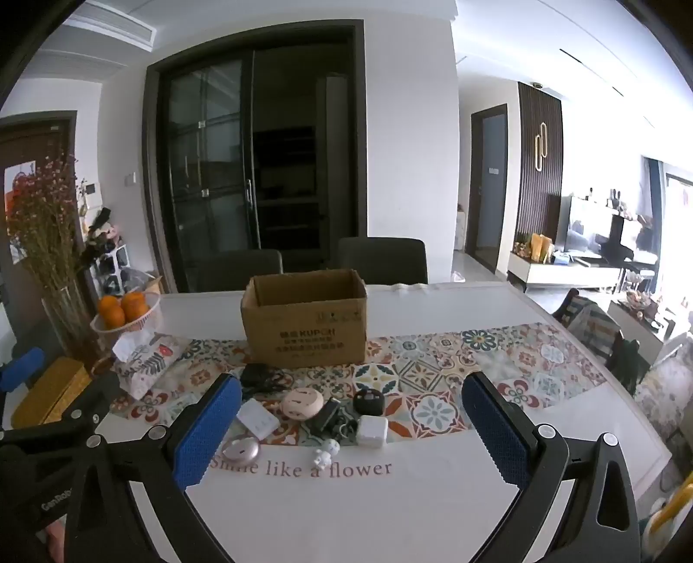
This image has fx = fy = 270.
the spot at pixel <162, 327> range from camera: 65.8 cm
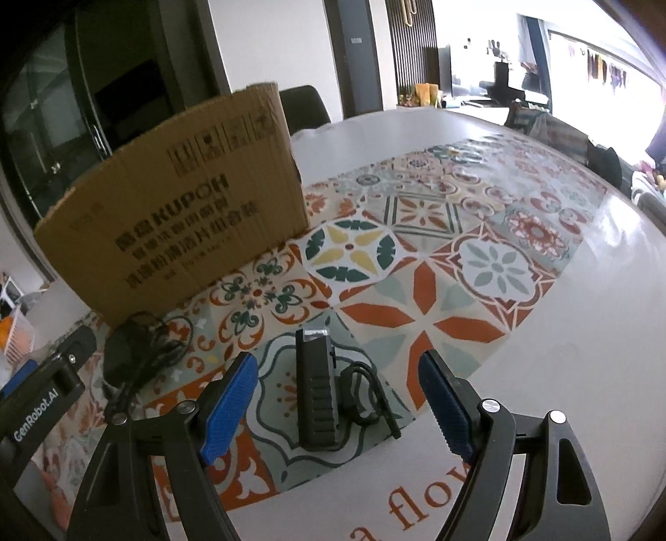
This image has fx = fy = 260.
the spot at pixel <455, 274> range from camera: 19.4 cm
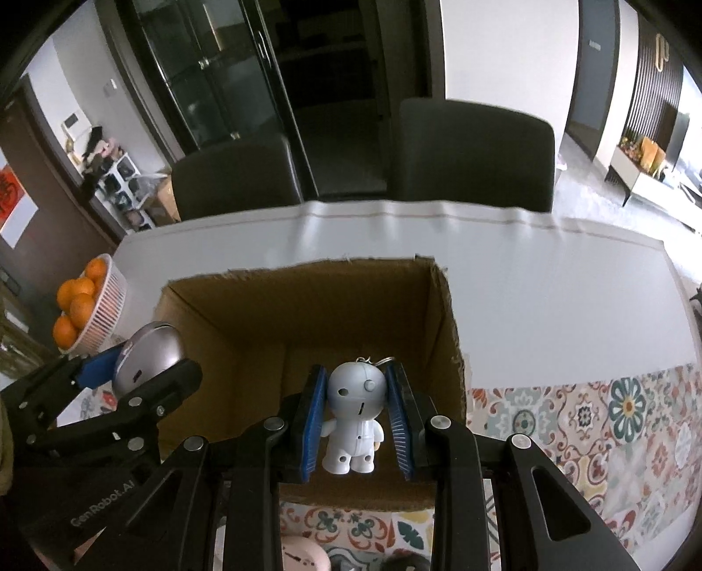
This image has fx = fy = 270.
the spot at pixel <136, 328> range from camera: 38.8 cm
